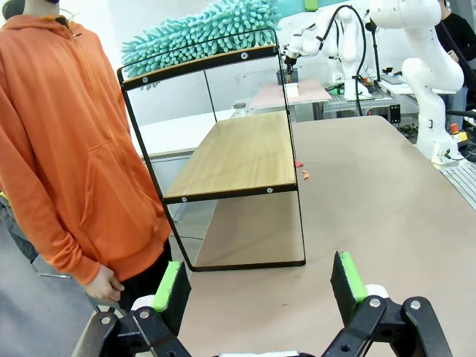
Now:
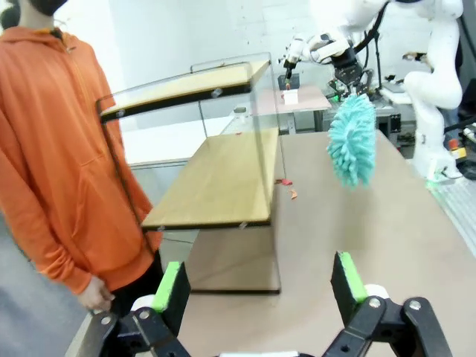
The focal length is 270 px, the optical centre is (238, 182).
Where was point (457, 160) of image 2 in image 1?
[458, 143]
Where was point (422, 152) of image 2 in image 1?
[425, 136]
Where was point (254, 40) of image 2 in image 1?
hidden
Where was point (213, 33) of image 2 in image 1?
hidden
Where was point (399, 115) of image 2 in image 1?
[398, 106]
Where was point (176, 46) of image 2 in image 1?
hidden
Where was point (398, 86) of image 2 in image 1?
[396, 78]
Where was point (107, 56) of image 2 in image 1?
[107, 53]
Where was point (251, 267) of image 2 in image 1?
[270, 243]
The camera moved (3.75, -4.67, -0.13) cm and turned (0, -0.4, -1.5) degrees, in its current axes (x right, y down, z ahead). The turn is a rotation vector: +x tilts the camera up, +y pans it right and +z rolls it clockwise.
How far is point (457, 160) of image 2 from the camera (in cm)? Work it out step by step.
Same point in image 1: (458, 143)
Lens distortion: too large to triangulate
Depth by eye: about 84.8 cm
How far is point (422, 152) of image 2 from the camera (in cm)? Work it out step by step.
Same point in image 1: (425, 136)
Lens distortion: too large to triangulate
Depth by eye: about 83.4 cm
